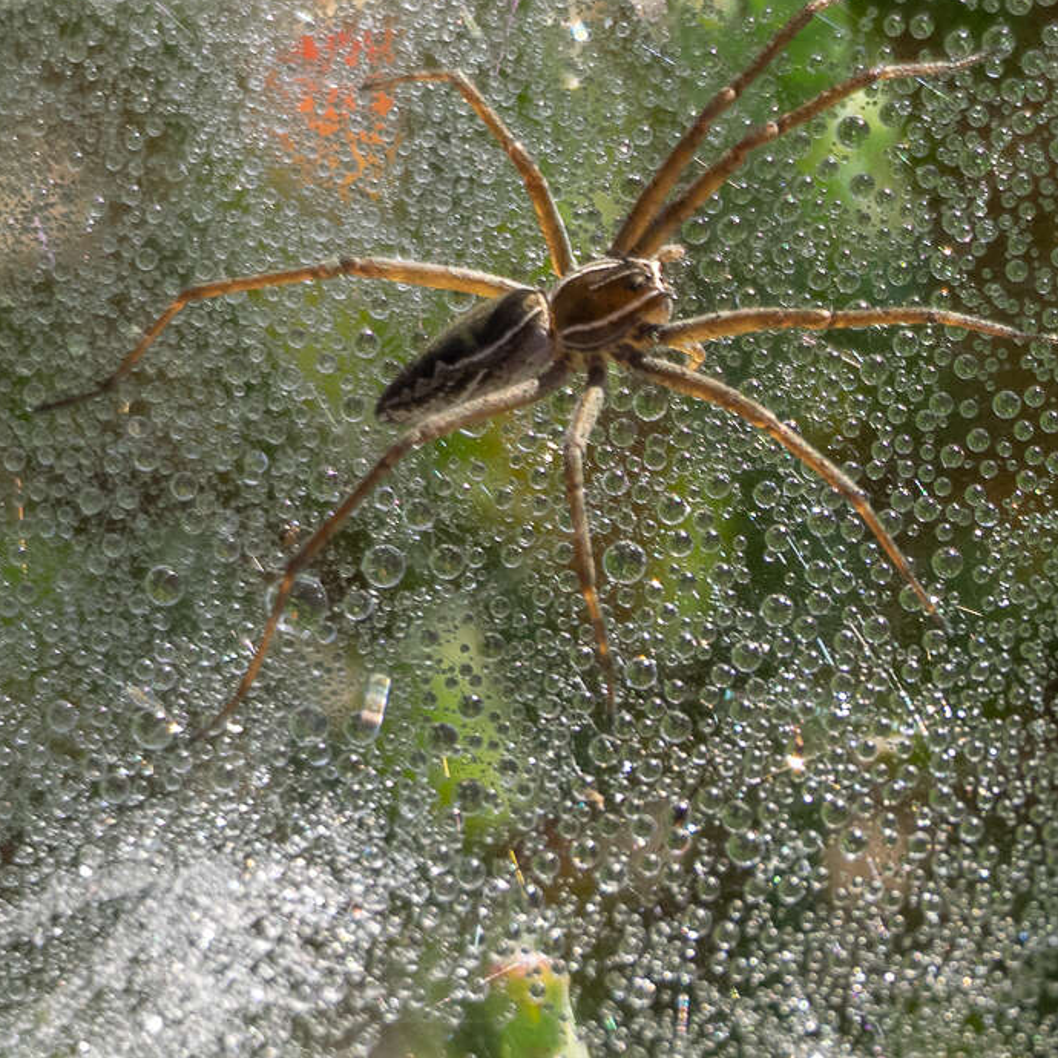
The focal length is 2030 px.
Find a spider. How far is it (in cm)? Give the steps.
Pixel: (583, 319)
Edges: (45, 402), (982, 54)
Size in the image = √((982 − 45)² + (402 − 54)²) = 1000 px
True size ≈ 4.0 cm
Depth = focal length × true size / size in the image = 2030 × 4.0 / 1000 = 8.1 cm
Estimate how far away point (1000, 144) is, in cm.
8.8
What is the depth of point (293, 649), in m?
0.085
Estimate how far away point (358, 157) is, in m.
0.089
